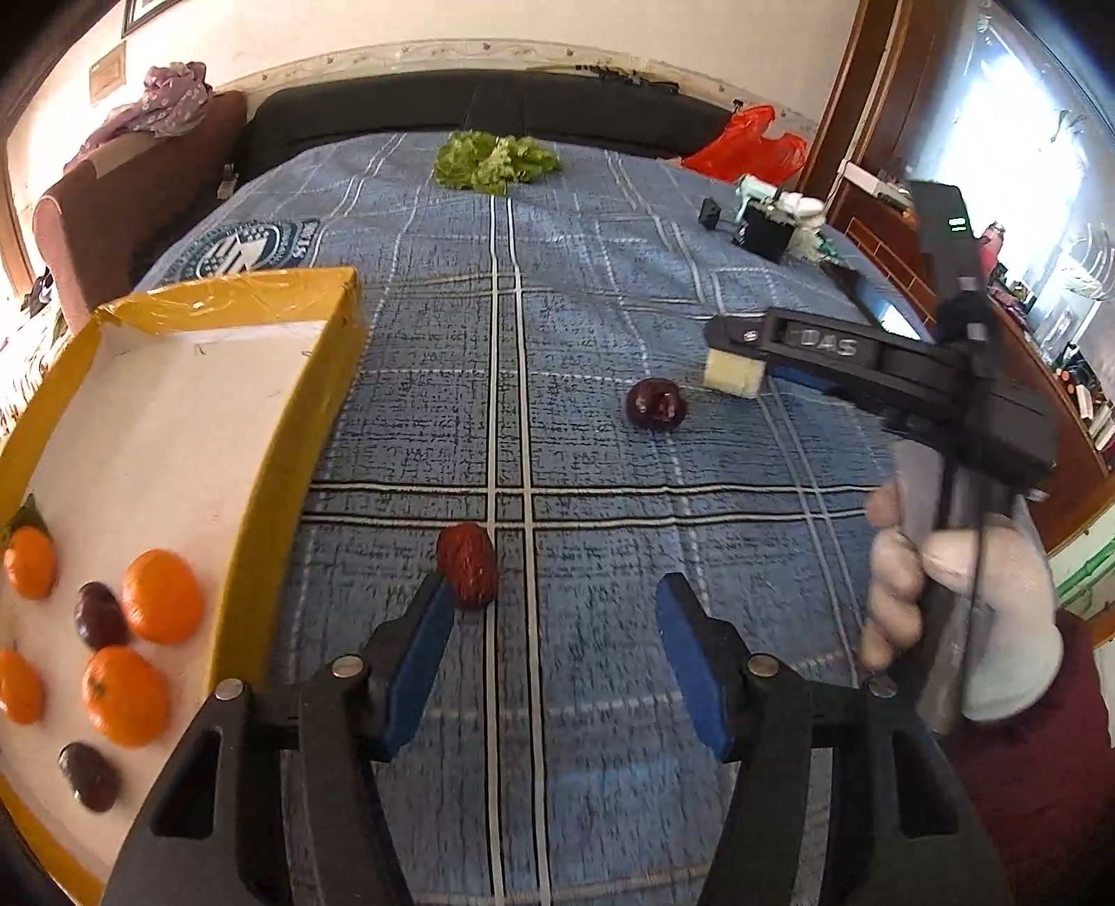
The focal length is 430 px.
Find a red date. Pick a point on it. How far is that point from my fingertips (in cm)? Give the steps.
Where the fingertips would meet: pixel (554, 580), depth: about 13.1 cm
Red date: pixel (467, 563), depth: about 13.4 cm
Ahead = object depth - fingertip depth = 13.4 - 13.1 = 0.3 cm
Right of the fingertips: about -2.8 cm
Down from the fingertips: about -0.4 cm
Distance = sqrt(ahead^2 + right^2 + down^2) = sqrt(0.3^2 + (-2.8)^2 + (-0.4)^2) = 2.8 cm
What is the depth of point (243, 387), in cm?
17.7
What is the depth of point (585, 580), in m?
0.153
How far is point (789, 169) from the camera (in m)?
0.819
